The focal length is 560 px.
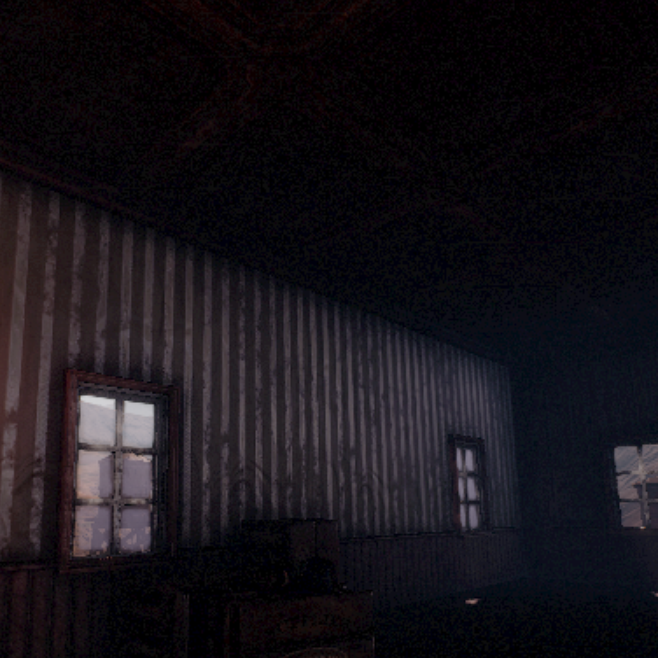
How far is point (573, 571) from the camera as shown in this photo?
30.1 ft

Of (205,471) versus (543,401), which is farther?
(543,401)

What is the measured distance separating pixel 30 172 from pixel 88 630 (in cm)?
352

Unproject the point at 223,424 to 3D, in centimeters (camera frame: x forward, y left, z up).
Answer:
(528, 104, -94)

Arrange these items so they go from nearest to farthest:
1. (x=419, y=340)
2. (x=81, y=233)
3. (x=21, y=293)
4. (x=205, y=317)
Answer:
(x=21, y=293) → (x=81, y=233) → (x=205, y=317) → (x=419, y=340)

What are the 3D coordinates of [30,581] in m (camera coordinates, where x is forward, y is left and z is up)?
(3.54, 2.11, -1.78)

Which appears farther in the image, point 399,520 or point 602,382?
point 602,382

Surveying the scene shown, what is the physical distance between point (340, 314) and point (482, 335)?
10.8 feet

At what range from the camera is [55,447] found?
156 inches

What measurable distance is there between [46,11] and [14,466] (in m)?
2.84

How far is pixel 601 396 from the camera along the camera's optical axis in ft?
31.9

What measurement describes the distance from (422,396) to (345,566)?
297 cm

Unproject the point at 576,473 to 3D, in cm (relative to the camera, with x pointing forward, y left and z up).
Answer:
(961, -412, -249)

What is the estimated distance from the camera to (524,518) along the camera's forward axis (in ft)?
32.6

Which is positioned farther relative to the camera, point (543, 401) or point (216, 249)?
point (543, 401)

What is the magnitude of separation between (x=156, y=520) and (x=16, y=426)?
1.40 m

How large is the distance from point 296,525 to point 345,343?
3.00 meters

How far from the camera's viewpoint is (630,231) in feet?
20.6

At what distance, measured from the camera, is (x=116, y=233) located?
16.0ft

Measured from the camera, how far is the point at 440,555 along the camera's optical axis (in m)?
7.64

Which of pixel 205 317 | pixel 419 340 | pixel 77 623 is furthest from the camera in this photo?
pixel 419 340

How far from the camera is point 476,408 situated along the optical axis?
31.2ft

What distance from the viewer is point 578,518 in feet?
30.9
